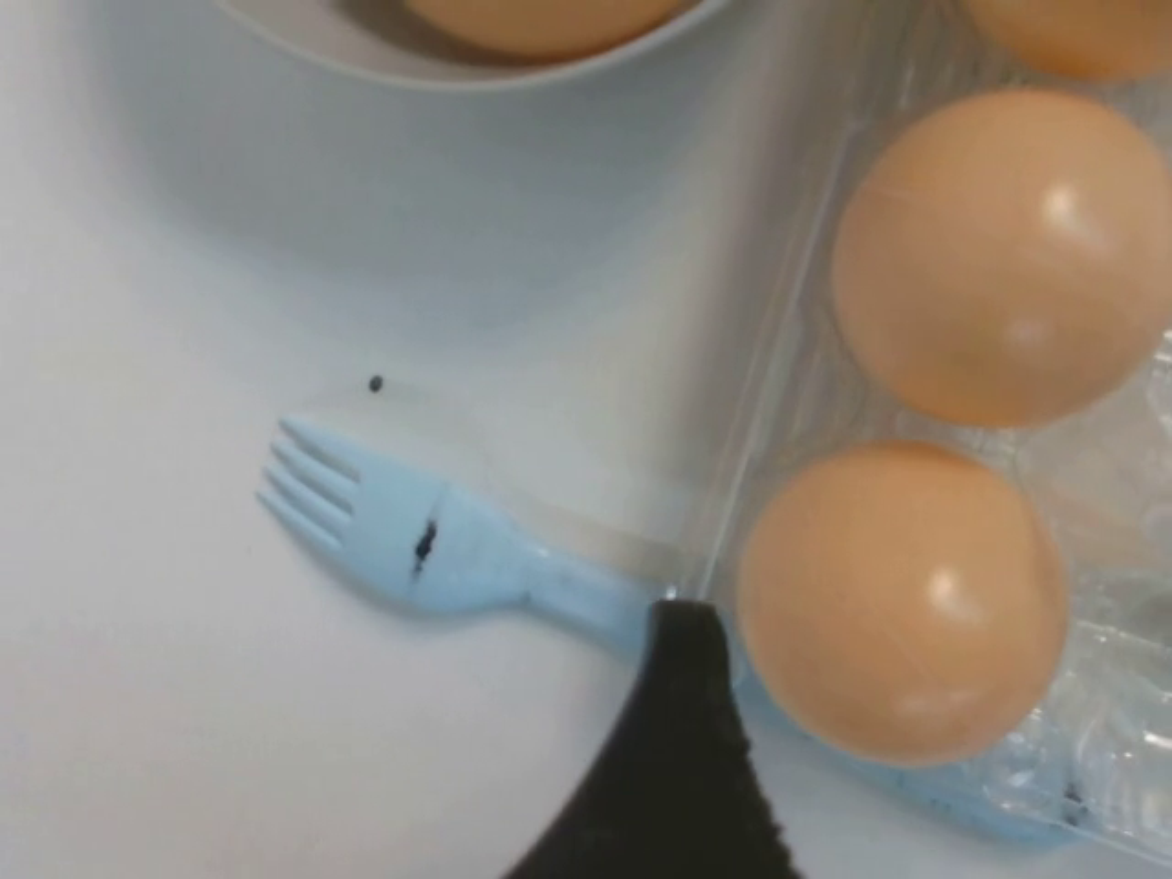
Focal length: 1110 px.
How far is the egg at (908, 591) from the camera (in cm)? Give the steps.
True span ≈ 4.4 cm
Edges: (832, 744), (973, 462)
Span in the image = √((973 − 832)² + (744 − 462)²) = 315 px
Distance from the camera = focal length × true span ÷ span in the image = 1110 × 4.4 ÷ 315 = 15.5 cm
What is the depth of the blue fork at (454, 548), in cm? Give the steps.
True span ≈ 2.5 cm
Edges: (427, 612), (477, 496)
Span in the image = √((477 − 427)² + (612 − 496)²) = 126 px
Distance from the camera = focal length × true span ÷ span in the image = 1110 × 2.5 ÷ 126 = 22.0 cm
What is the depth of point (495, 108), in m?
0.20
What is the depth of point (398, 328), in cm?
21.4
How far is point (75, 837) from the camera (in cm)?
25.6
